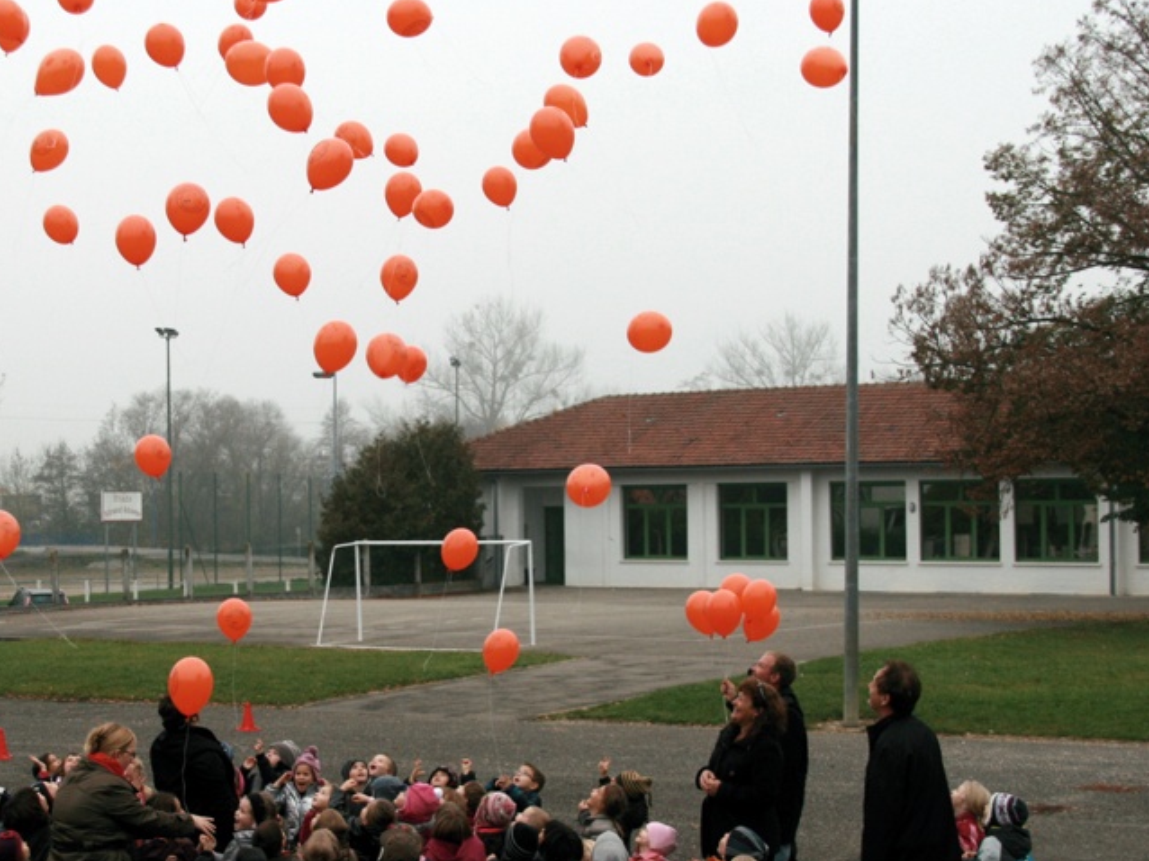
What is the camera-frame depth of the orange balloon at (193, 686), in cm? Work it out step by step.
Edge pixels: (190, 656), (190, 717)
True size across the view ≈ 36.8 cm
Apparent size = 717 - 656 = 61 px
Focal length ≈ 1530 px
Depth = focal length * true size / apparent size = 1530 * 36.8 / 61 = 923.0 cm
